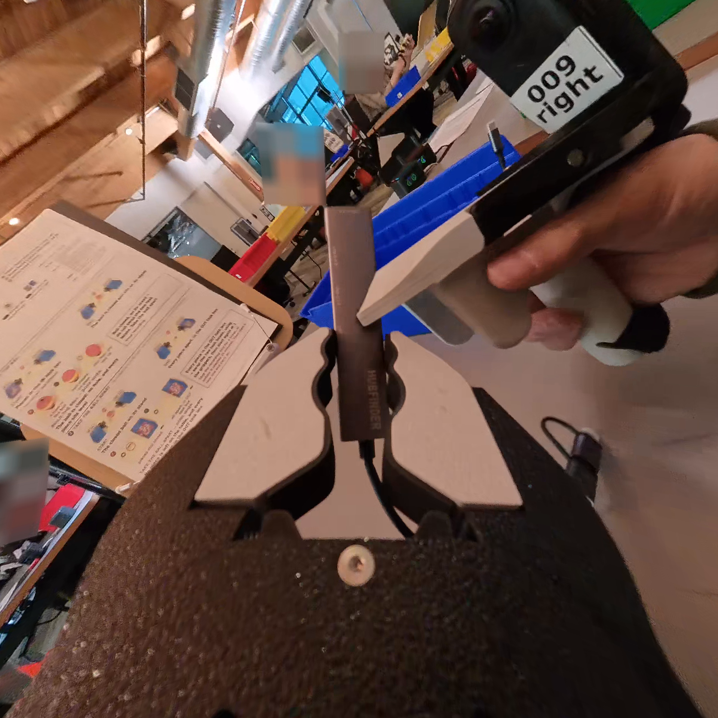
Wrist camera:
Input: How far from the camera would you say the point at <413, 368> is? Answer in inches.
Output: 4.0
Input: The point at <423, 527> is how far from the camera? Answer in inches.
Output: 2.3
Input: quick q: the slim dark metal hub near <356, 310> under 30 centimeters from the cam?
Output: Yes.
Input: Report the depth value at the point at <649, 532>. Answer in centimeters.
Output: 15.6
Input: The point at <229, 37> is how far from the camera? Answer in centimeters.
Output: 481.1
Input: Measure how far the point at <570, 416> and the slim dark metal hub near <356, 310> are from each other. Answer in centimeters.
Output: 18.5
